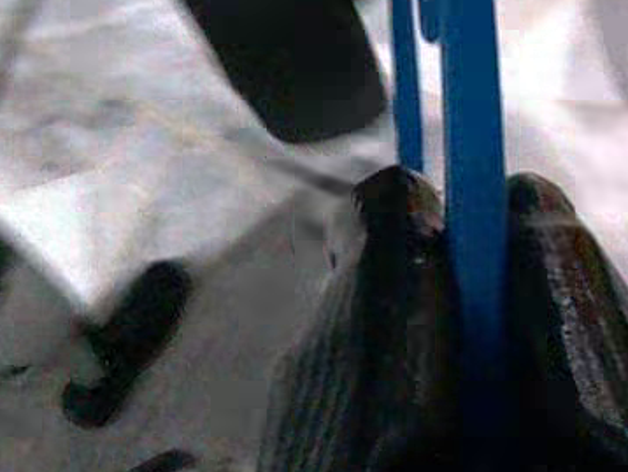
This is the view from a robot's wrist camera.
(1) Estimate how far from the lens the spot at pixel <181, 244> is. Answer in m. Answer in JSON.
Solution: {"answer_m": 0.809}
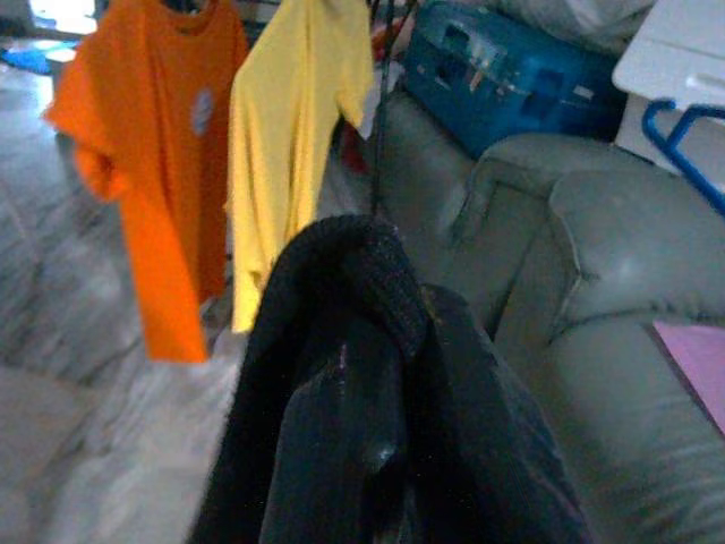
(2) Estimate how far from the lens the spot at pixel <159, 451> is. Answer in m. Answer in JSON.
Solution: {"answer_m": 0.820}
